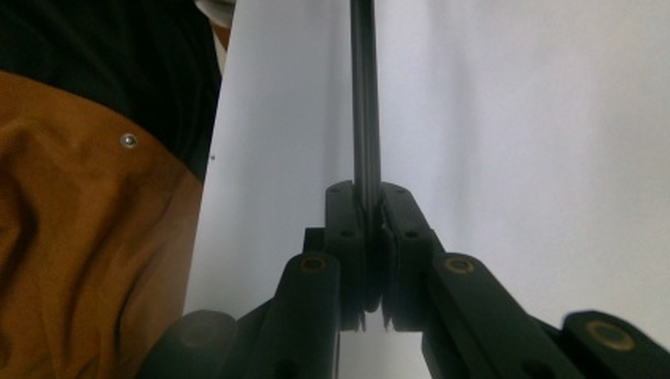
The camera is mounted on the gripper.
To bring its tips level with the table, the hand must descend 5 centimetres.
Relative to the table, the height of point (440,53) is 0 centimetres.
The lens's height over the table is 16 centimetres.
